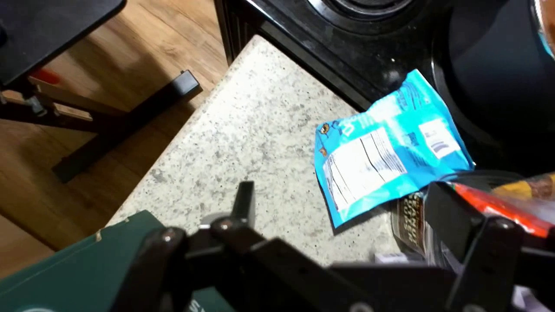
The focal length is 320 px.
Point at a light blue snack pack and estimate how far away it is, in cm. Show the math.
Pixel: (388, 148)
Opposite edges: (316, 174), (450, 116)
Apparent size = sqrt((450 - 316)^2 + (174 - 116)^2) = 146 px
Physical size ≈ 16.3 cm
Distance = focal length * physical size / apparent size = 320 * 16.3 / 146 = 35.7 cm
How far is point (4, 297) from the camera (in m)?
0.16
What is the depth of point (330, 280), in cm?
7.9
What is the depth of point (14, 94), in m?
0.44
